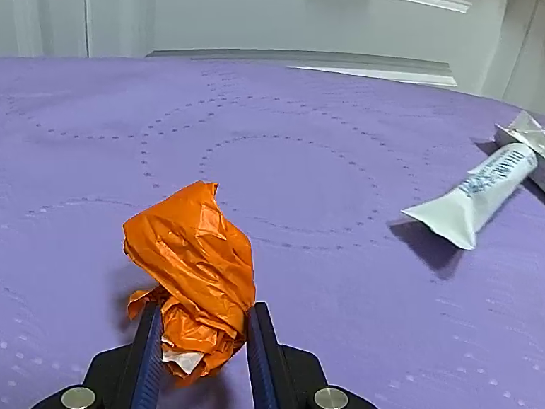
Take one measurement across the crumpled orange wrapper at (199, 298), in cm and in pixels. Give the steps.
True span ≈ 5.2 cm
Edge pixels: (149, 207), (232, 356)
Apparent span = √((232 − 149)² + (356 − 207)²) = 171 px
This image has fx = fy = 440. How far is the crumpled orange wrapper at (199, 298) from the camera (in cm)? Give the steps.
Distance from the camera = focal length × true span / apparent span = 440 × 5.2 / 171 = 13.4 cm
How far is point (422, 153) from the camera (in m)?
0.28
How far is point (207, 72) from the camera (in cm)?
34.0
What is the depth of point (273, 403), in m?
0.08
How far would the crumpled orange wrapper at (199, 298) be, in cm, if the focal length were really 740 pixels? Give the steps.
Distance from the camera = focal length × true span / apparent span = 740 × 5.2 / 171 = 22.5 cm
